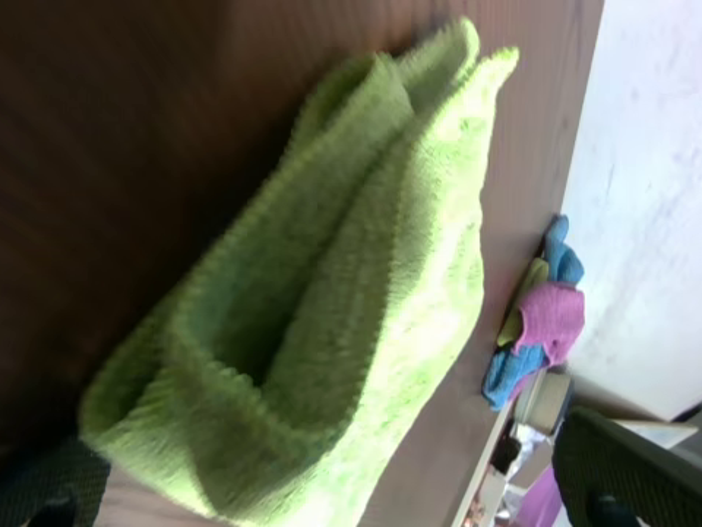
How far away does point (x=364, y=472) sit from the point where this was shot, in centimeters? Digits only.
17.1
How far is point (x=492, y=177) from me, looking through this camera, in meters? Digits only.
0.299
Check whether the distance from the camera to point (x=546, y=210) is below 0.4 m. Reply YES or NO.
NO.
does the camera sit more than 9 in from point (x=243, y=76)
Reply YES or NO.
NO.
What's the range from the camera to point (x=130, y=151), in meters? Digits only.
0.081
